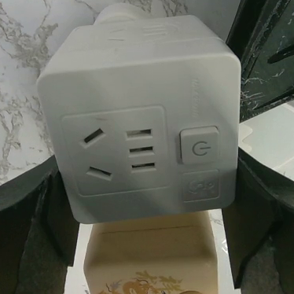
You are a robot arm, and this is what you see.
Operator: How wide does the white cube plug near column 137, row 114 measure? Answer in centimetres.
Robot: 6 centimetres.
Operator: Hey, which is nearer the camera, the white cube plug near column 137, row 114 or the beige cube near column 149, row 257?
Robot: The white cube plug.
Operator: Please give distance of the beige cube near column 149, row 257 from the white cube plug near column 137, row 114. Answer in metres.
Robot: 0.07 metres.
